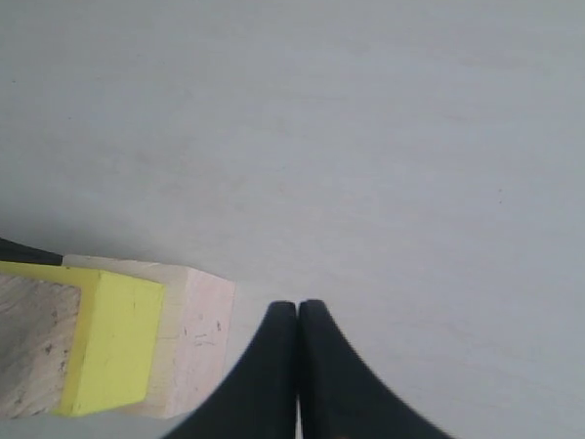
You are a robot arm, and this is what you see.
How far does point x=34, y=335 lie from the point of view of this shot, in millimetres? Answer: 186 mm
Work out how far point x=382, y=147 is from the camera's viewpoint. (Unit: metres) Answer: 0.339 m
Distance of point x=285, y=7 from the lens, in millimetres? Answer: 384 mm
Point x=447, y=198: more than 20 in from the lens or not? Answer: no
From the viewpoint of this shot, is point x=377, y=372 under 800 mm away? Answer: yes
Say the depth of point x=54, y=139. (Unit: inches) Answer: 16.0 in
